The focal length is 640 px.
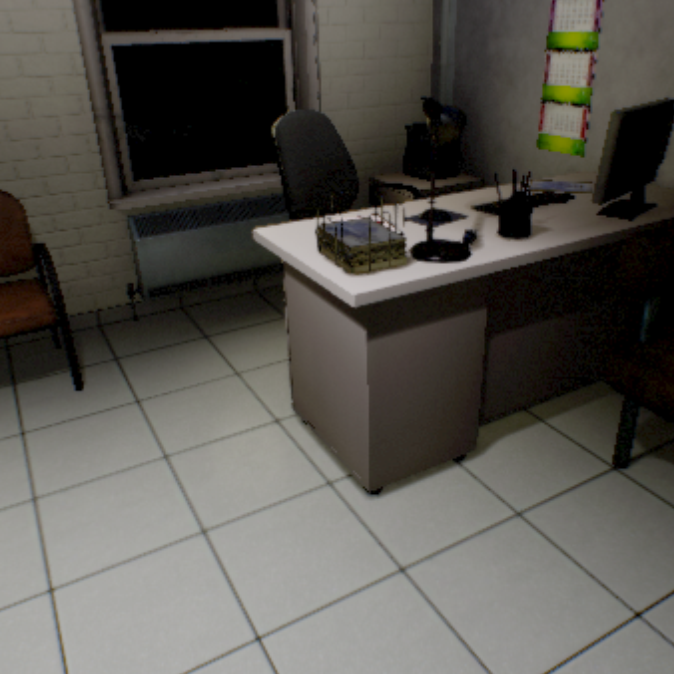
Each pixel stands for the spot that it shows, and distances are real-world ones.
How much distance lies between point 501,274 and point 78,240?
246 cm

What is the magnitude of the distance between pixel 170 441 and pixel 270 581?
92 centimetres

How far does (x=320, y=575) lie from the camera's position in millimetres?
2082

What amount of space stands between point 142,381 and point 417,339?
1.65 metres

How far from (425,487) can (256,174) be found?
246 cm

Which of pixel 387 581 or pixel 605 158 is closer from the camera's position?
pixel 387 581

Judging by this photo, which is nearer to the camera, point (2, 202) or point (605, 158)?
point (605, 158)

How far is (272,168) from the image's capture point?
162 inches

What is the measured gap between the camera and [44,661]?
185 cm

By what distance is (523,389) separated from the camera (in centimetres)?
263

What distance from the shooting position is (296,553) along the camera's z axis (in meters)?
2.17

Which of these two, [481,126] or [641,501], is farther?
[481,126]

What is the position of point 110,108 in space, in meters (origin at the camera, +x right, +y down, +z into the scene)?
(-1.25, -1.27, 3.52)

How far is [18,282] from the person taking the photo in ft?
10.8

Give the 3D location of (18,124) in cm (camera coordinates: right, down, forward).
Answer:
(-162, -109, 326)

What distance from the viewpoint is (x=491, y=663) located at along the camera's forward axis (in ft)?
5.85

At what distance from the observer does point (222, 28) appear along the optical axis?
146 inches

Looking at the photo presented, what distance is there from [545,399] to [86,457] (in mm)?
2039

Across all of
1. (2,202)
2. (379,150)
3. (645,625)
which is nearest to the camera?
(645,625)

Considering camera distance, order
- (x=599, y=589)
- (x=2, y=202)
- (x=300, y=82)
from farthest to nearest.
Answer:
1. (x=300, y=82)
2. (x=2, y=202)
3. (x=599, y=589)

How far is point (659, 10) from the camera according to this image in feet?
9.15

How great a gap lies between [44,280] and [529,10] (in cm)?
298

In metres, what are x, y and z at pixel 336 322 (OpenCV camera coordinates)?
(0.00, -0.06, 2.26)
